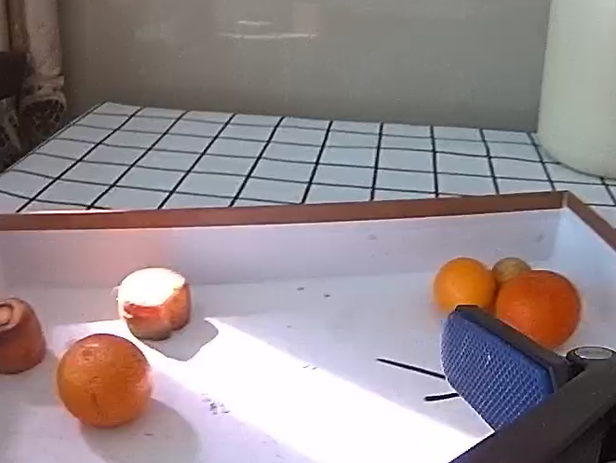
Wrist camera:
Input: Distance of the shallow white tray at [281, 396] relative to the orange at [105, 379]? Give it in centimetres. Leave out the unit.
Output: 7.9
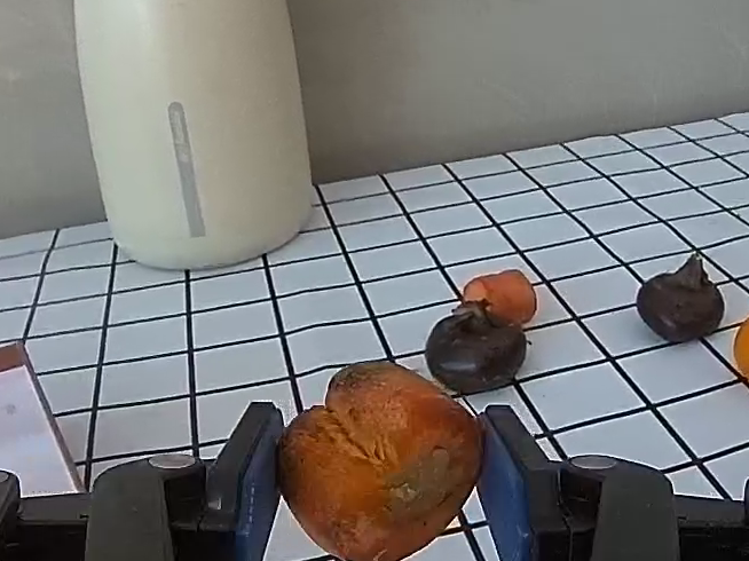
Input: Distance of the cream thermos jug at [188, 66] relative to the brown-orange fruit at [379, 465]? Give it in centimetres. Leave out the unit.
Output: 36.6
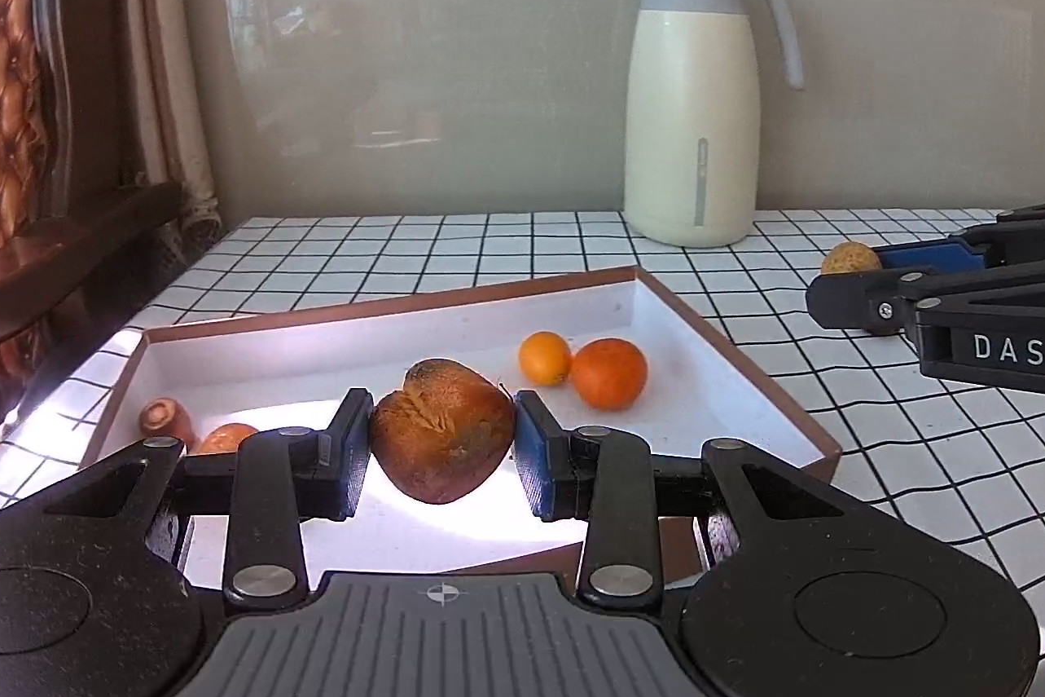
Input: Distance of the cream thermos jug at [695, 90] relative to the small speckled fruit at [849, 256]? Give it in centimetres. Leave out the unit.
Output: 34.2
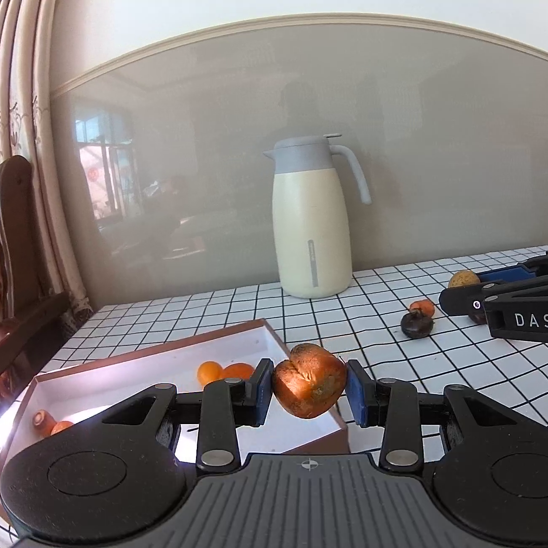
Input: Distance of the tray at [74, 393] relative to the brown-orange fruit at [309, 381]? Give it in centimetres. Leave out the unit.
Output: 36.4
